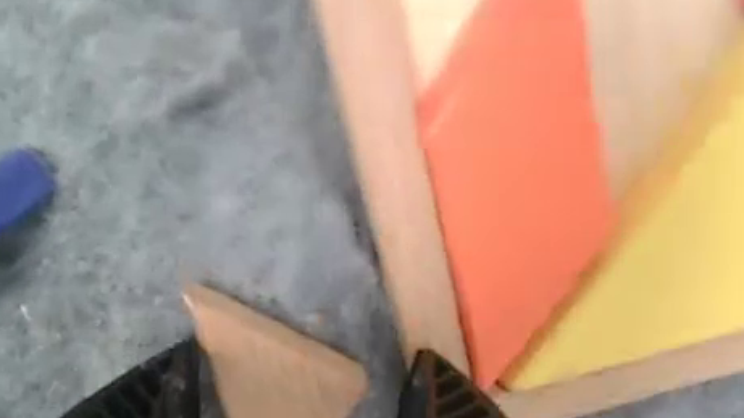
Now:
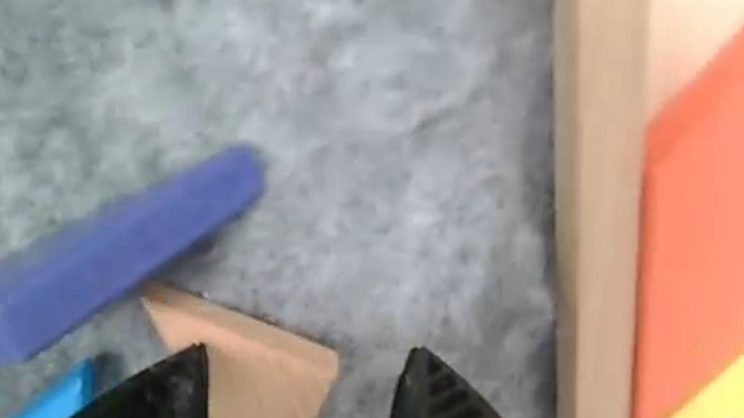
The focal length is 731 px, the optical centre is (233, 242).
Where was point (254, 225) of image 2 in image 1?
[56, 229]
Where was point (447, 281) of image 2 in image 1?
[266, 263]
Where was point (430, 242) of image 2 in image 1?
[238, 226]
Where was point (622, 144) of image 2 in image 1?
[390, 106]
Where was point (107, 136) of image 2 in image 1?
out of view
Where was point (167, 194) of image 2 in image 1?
out of view
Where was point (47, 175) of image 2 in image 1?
out of view
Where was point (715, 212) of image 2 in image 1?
[502, 162]
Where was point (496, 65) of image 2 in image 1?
[260, 42]
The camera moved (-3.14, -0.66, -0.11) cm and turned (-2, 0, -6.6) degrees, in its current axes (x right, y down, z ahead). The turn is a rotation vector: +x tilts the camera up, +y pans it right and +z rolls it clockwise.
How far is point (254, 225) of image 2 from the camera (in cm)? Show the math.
Match in image 1: (56, 229)
Lens distortion: small
Corrected for the turn = (56, 229) rotated by (2, 0, 6.6) degrees = (60, 183)
Disparity in x = 60 - 254 = -194 px
Pixels from centre = 60 - 233 = -173 px
Depth = (focal length * move right - pixels from centre * move ahead) / disparity = (731 * (-3.14) - (-173) * (-0.11)) / (-194) = (-2295.34 - 19.03) / (-194) = -2314.37 / (-194) = 11.9 cm
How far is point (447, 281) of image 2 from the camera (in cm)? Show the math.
Match in image 1: (266, 263)
Lens distortion: small
Corrected for the turn = (266, 263) rotated by (2, 0, 6.6) degrees = (265, 241)
Disparity in x = 265 - 447 = -182 px
Pixels from centre = 265 - 233 = 32 px
Depth = (focal length * move right - pixels from centre * move ahead) / disparity = (731 * (-3.14) - 32 * (-0.11)) / (-182) = (-2295.34 - (-3.52)) / (-182) = -2291.82 / (-182) = 12.6 cm
